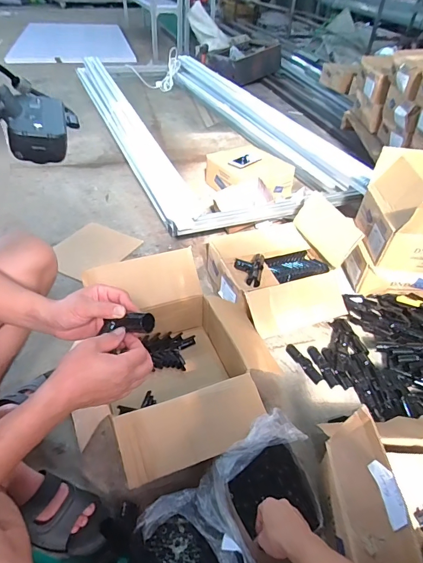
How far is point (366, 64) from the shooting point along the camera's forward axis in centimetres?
184.5

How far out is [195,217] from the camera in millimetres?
1274

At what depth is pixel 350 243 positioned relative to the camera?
115.5 cm

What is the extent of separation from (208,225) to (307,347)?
21.13 inches

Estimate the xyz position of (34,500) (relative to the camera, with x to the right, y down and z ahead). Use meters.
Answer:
(-0.326, 0.404, 0.696)

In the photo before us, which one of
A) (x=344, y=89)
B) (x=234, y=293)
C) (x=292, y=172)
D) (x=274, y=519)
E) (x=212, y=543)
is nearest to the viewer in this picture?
(x=274, y=519)

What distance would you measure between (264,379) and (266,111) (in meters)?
1.64

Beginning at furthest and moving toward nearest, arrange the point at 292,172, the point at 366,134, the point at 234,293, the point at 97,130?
the point at 97,130 → the point at 366,134 → the point at 292,172 → the point at 234,293

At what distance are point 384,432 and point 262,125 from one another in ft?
5.82

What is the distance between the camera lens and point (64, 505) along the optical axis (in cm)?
70.5

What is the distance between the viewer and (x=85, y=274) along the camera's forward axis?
0.96 m

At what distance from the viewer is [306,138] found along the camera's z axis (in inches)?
73.18

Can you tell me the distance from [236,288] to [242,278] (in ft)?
0.13

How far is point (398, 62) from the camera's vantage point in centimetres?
161.9

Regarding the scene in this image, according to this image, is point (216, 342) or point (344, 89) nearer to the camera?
point (216, 342)

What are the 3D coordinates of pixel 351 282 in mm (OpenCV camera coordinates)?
(467, 4, 1269)

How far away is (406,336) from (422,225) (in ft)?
1.01

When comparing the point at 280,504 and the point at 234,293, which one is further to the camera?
the point at 234,293

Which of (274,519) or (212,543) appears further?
(212,543)

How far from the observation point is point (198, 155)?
2.07 metres

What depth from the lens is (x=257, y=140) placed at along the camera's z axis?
217.3 centimetres

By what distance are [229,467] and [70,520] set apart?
0.31 m

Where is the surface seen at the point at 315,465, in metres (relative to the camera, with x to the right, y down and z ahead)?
(0.227, 0.402, 0.829)
